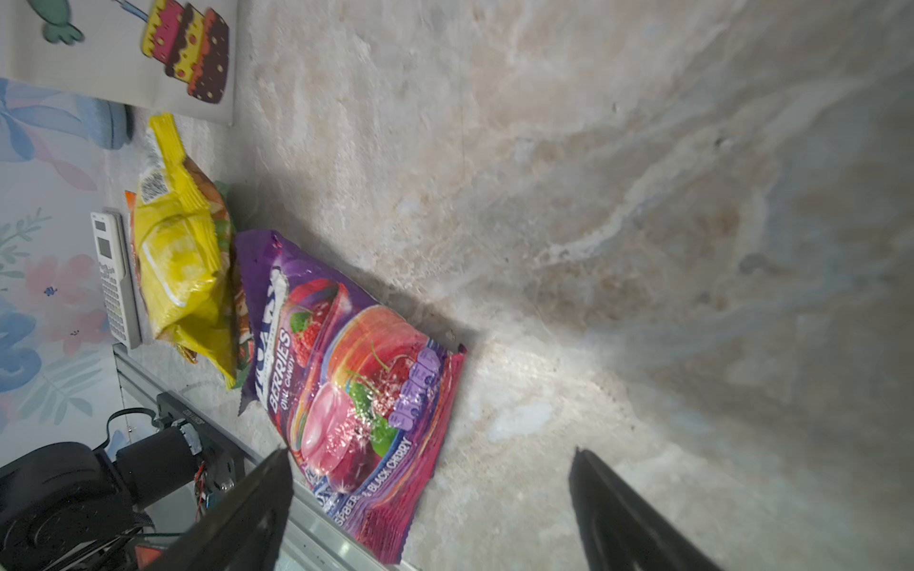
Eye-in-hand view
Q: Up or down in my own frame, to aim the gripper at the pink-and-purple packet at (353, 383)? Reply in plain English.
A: Move the gripper down.
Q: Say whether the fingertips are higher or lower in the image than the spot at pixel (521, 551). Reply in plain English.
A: The fingertips are higher in the image.
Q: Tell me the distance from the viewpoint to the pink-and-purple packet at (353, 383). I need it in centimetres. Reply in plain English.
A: 15.6 centimetres from the camera.
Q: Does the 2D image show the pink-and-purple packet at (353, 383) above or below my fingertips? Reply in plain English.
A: The pink-and-purple packet at (353, 383) appears above the fingertips in the 2D image.
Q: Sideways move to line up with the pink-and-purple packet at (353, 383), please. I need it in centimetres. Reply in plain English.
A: It's 4.2 centimetres to the left.
